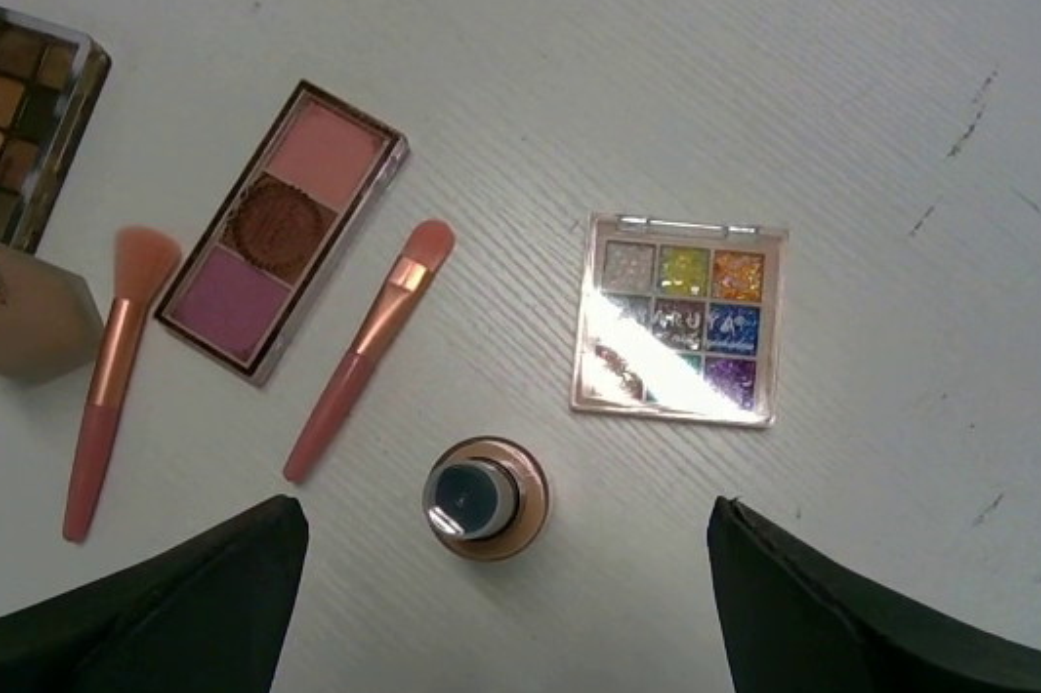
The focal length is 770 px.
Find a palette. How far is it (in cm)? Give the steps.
Location: (678, 338)
Opposite edges: (580, 311), (778, 329)
Size in pixels = √((778 − 580)² + (329 − 311)²) = 199 px
Real size ≈ 7.1 cm
Distance = focal length × real size / size in pixels = 770 × 7.1 / 199 = 27.5 cm
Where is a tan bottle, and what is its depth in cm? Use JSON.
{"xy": [0, 313], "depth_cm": 23.4}
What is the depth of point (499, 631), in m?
0.269
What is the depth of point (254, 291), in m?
0.278
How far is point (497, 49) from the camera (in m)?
0.286
